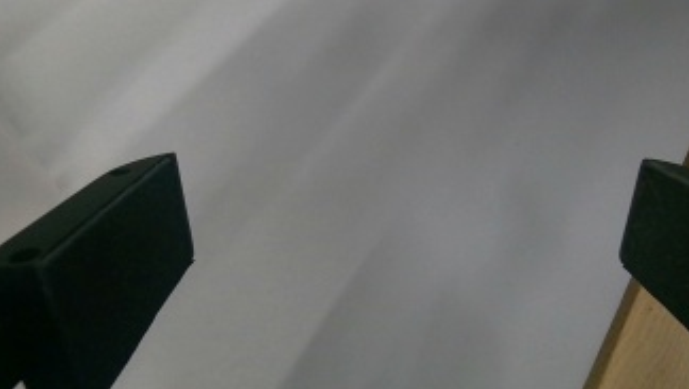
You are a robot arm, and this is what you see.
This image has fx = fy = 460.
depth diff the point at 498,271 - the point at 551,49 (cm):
-4.0
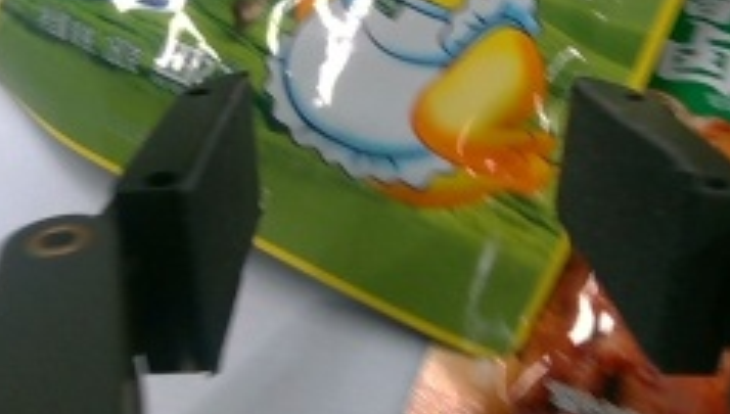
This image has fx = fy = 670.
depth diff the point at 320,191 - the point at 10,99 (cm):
-3.1
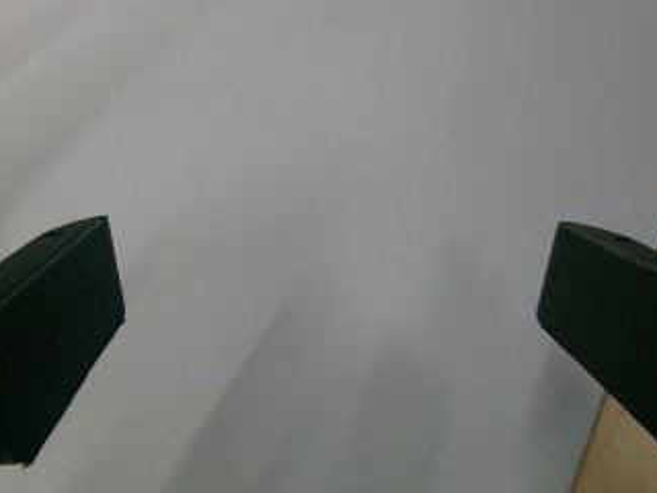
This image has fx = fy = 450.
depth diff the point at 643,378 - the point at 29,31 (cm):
-16.9
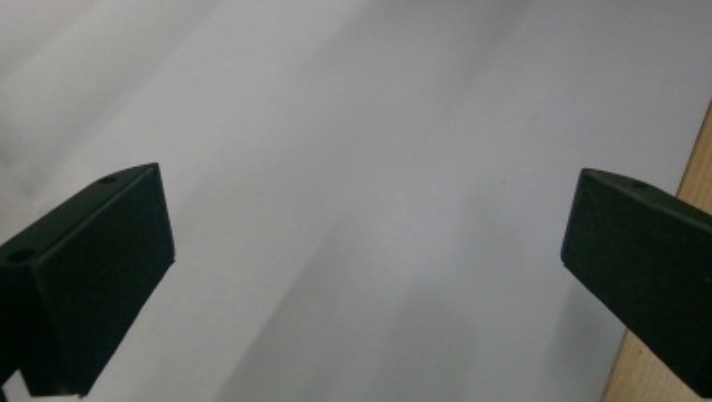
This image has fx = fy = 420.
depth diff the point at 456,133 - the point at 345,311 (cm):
3.1
